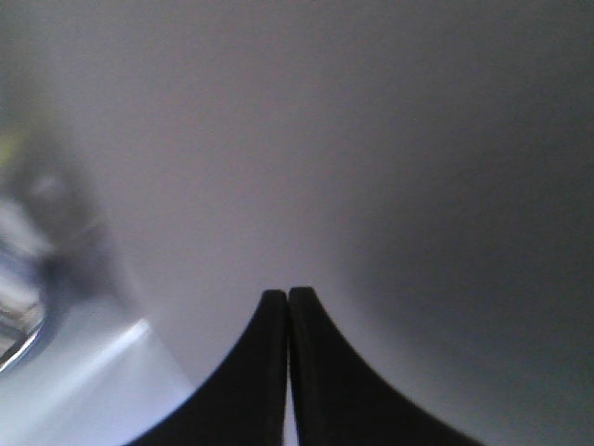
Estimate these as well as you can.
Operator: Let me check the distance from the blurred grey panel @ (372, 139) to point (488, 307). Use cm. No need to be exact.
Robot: 4 centimeters
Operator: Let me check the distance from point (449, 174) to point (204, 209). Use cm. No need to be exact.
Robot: 16 centimeters
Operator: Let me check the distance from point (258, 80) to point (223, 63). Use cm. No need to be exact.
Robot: 2 centimeters
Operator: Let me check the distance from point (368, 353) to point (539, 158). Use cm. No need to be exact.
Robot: 11 centimeters
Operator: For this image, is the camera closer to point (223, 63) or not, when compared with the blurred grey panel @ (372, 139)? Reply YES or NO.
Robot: NO
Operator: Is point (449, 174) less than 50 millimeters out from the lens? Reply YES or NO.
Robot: NO
